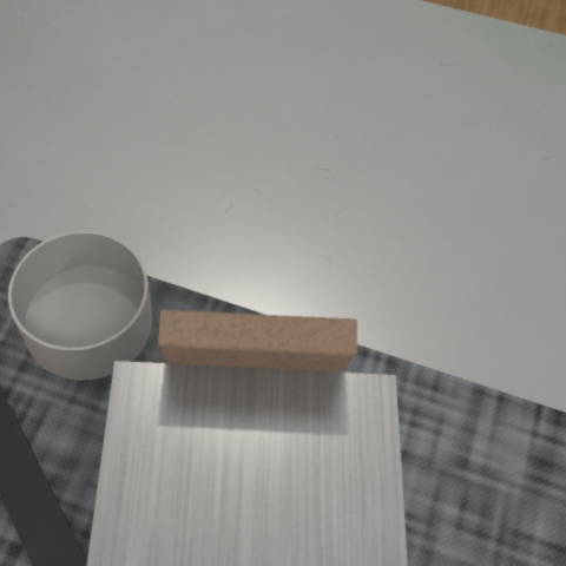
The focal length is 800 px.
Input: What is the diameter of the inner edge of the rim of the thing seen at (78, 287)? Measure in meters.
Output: 0.057
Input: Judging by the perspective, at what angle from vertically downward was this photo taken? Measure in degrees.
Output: 31
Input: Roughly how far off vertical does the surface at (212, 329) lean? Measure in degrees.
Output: 76
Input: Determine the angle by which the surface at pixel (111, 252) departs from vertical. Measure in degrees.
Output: 0
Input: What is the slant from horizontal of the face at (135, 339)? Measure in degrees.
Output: 90
